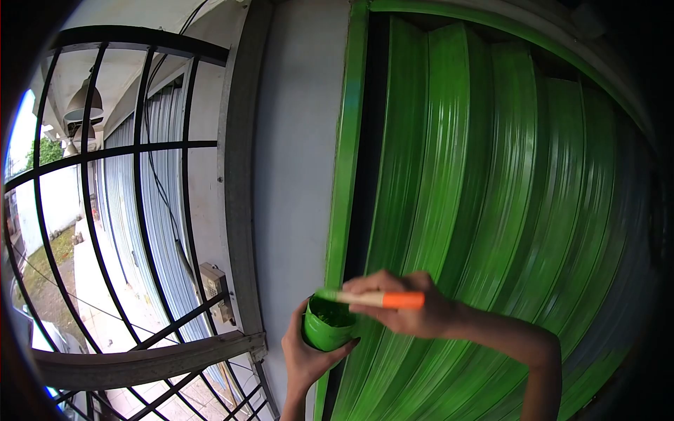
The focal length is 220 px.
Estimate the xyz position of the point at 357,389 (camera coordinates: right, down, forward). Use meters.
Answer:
(0.094, 0.706, 0.681)

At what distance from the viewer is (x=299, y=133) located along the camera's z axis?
1.363 ft

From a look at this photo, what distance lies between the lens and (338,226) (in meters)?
0.43

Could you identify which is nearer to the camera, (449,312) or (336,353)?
(449,312)

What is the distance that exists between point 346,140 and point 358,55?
17.5 cm

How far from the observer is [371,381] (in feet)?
2.10

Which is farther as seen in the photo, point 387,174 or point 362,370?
point 362,370

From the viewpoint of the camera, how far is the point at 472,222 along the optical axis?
41.0cm

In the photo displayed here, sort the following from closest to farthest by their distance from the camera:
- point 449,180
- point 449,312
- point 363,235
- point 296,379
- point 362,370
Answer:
point 449,312
point 296,379
point 449,180
point 363,235
point 362,370

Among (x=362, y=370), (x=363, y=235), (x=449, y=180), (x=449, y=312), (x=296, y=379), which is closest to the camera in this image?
(x=449, y=312)

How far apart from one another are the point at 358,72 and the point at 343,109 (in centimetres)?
8.1

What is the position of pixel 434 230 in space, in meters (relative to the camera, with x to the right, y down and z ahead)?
(0.210, 0.027, 0.423)

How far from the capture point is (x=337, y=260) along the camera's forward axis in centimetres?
44.2

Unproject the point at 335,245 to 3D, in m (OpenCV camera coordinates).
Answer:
(0.001, 0.054, 0.438)

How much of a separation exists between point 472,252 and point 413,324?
0.35 meters

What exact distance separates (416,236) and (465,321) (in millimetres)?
298

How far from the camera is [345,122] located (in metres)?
0.36

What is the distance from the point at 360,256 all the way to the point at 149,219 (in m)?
1.34

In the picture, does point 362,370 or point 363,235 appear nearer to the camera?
point 363,235

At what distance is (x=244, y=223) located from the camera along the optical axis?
0.48 m

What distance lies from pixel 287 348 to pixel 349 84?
448 millimetres

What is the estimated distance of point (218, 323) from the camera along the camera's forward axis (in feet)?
2.15

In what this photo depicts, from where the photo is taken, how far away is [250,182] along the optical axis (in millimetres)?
471
